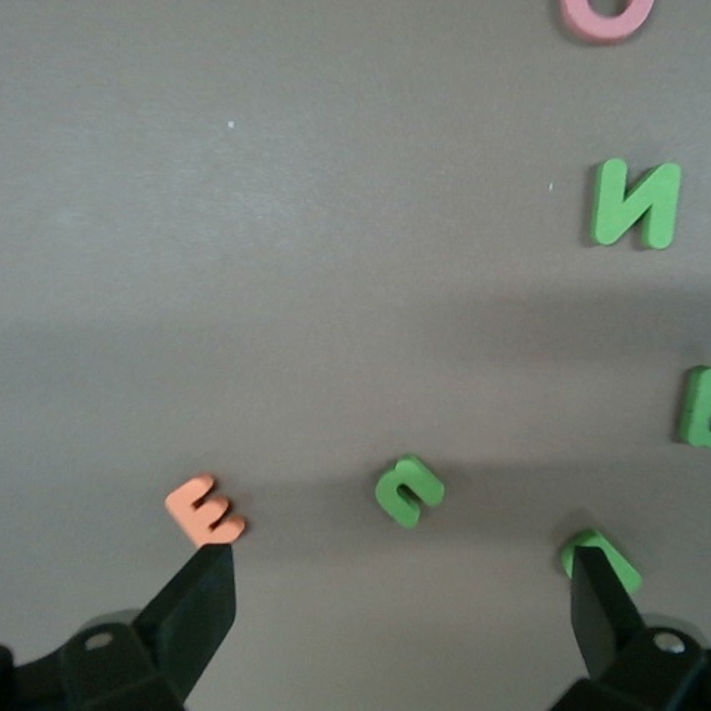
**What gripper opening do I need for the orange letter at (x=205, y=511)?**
23 mm

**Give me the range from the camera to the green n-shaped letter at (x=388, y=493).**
240 mm

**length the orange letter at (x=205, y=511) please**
32 mm

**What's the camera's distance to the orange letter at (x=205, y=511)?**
243 mm

